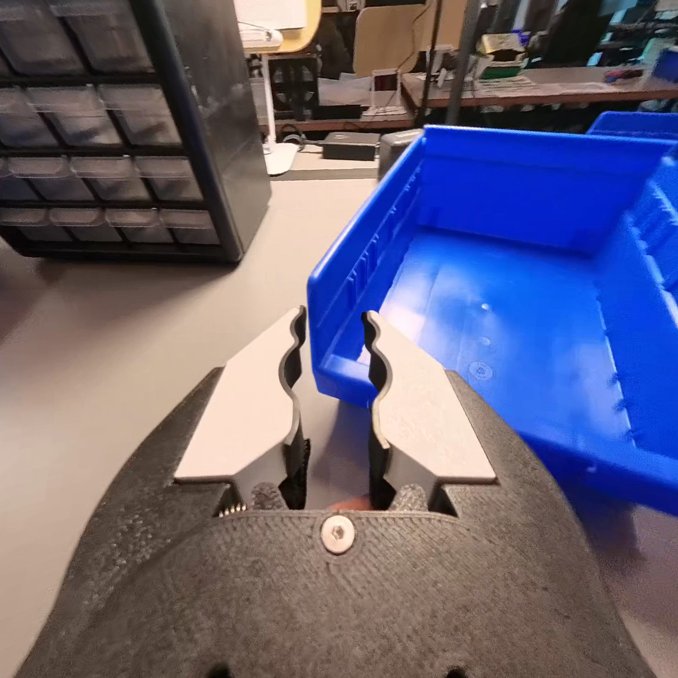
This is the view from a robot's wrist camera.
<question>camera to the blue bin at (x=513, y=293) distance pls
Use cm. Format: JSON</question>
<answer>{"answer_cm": 27.0}</answer>
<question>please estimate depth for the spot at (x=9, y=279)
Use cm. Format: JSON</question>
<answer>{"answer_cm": 31.7}</answer>
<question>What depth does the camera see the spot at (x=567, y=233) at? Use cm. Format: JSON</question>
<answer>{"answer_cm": 29.9}</answer>
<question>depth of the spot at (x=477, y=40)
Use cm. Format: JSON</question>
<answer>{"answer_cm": 175.9}</answer>
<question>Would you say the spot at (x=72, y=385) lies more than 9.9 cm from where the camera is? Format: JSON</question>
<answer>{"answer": true}</answer>
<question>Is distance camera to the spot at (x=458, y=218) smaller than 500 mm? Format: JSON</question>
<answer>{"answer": true}</answer>
